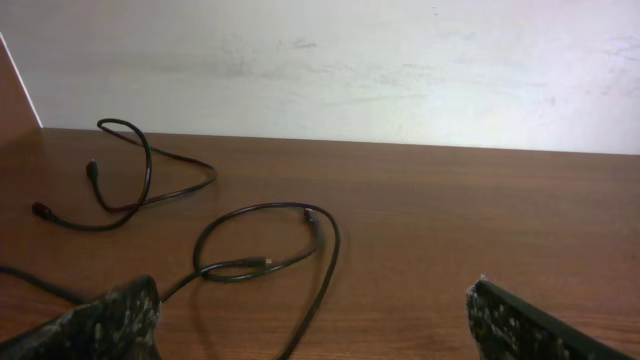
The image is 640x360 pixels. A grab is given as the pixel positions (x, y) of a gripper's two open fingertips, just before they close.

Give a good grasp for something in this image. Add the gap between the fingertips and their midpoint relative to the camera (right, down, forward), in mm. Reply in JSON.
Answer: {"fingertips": [[33, 221], [55, 207]], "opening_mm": 31, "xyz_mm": [-334, 41, 388]}

